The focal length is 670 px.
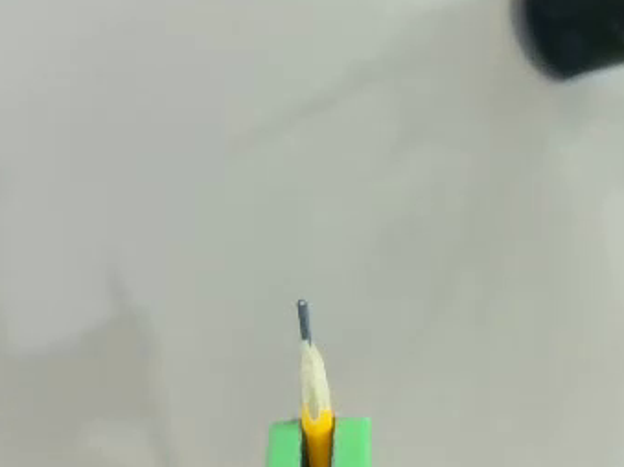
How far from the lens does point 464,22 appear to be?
0.384 meters

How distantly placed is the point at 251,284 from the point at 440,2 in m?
0.201

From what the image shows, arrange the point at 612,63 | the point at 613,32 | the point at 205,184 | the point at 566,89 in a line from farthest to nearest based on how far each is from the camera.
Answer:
the point at 566,89 > the point at 612,63 > the point at 613,32 > the point at 205,184

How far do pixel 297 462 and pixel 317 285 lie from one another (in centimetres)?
20.6

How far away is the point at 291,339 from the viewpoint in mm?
328

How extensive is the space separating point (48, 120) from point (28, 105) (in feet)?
0.037

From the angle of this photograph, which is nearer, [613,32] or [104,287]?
[104,287]

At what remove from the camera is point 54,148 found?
10.92 inches

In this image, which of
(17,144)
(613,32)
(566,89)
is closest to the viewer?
(17,144)

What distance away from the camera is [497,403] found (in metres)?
0.391

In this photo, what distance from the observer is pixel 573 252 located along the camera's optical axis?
0.425m

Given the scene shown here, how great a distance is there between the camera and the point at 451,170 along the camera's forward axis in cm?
37.7

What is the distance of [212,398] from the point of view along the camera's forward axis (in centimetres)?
30.7

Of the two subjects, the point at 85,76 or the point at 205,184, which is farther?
the point at 205,184

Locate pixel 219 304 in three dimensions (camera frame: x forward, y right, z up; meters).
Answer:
(0.311, -0.043, -0.033)

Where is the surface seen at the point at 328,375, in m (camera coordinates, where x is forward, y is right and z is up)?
(0.337, 0.009, -0.073)

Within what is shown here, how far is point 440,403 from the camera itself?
37.0 cm

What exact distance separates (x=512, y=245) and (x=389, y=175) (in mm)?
99

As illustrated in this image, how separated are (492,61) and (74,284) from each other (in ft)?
0.902

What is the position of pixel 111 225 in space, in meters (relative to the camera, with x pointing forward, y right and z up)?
(0.289, -0.089, 0.004)

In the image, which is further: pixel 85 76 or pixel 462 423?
pixel 462 423

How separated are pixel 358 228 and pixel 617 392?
255 mm

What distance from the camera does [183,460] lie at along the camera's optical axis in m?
0.299
